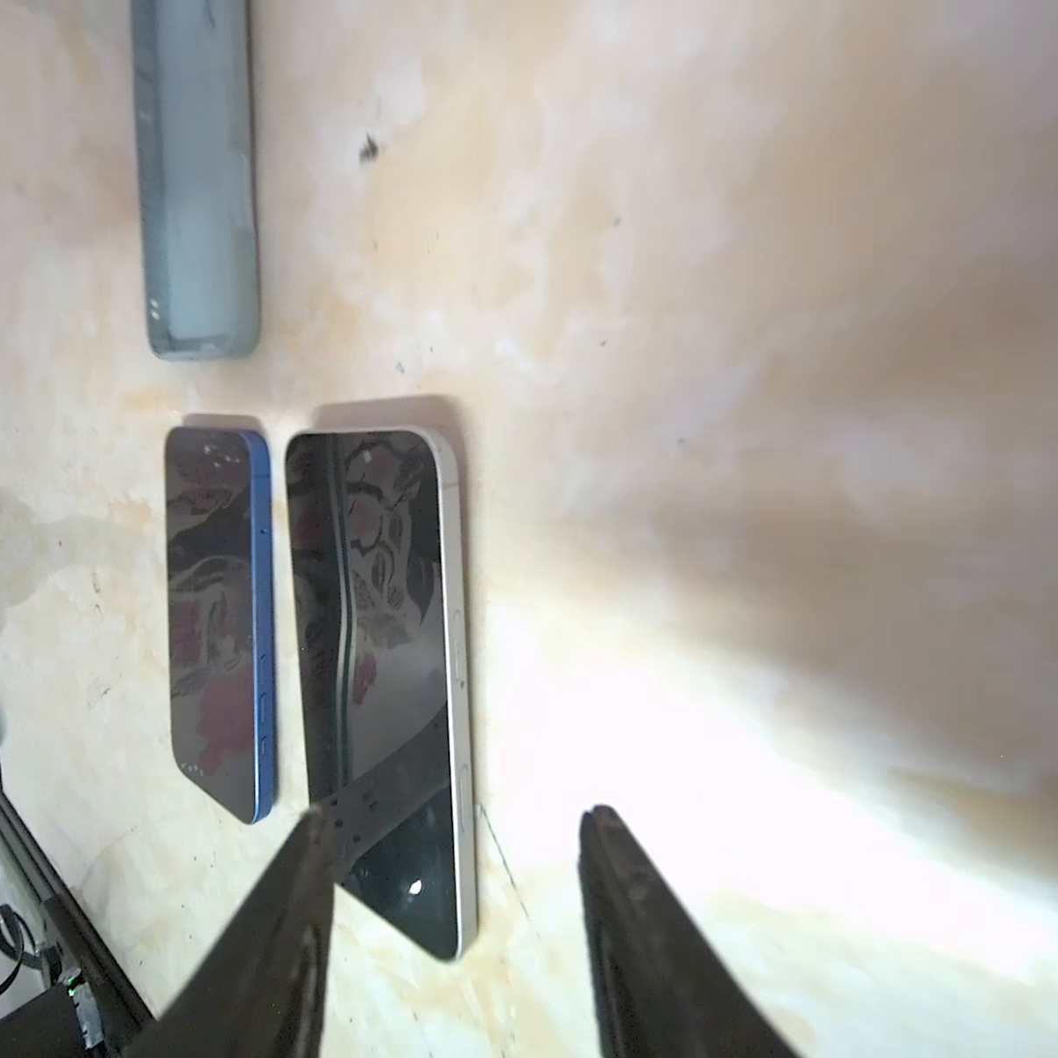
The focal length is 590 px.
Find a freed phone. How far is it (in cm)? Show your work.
Position in the image: (216, 460)
Endpoints: (216, 429), (224, 807)
Size in the image = sqrt((224 - 216)**2 + (807 - 429)**2) = 378 px
Actual size ~ 14.7 cm
Distance from the camera = focal length * actual size / size in the image = 590 * 14.7 / 378 = 22.9 cm
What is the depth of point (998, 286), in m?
0.089
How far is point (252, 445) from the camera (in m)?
0.218
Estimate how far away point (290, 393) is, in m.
0.209
